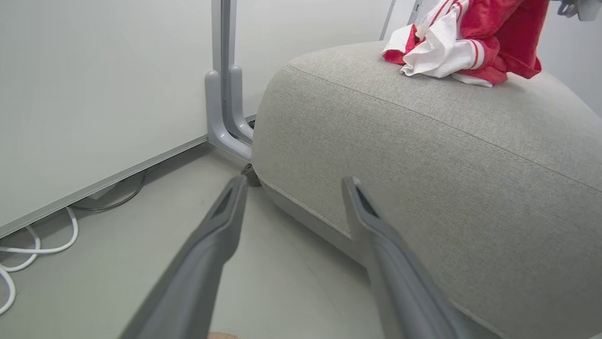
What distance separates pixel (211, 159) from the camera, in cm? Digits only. 70.5
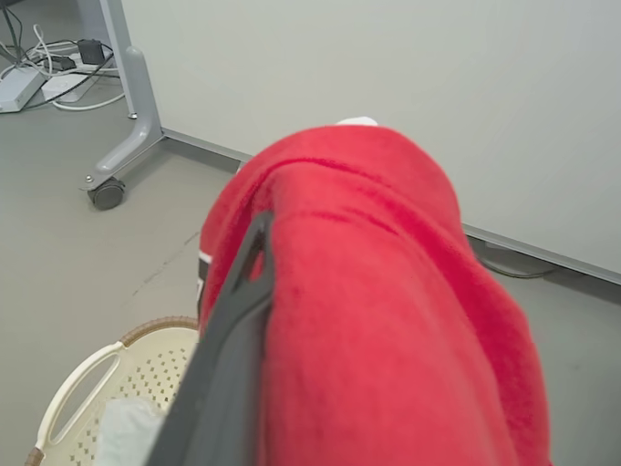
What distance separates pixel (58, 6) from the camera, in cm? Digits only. 151.1
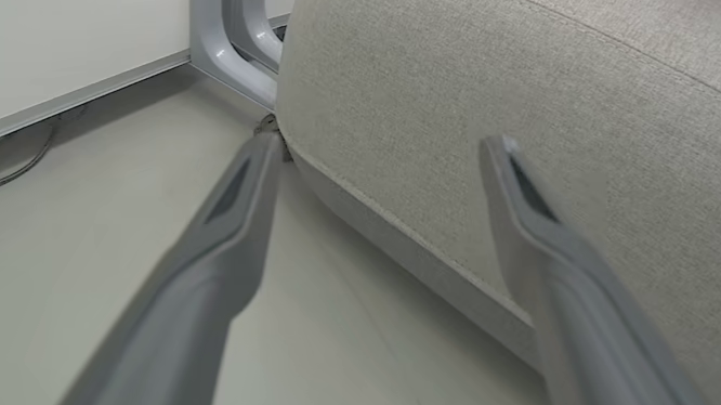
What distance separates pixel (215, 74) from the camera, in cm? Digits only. 66.2
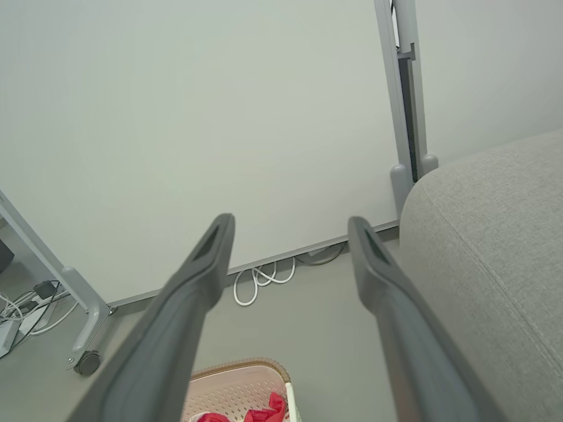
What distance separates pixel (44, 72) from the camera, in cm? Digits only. 57.3
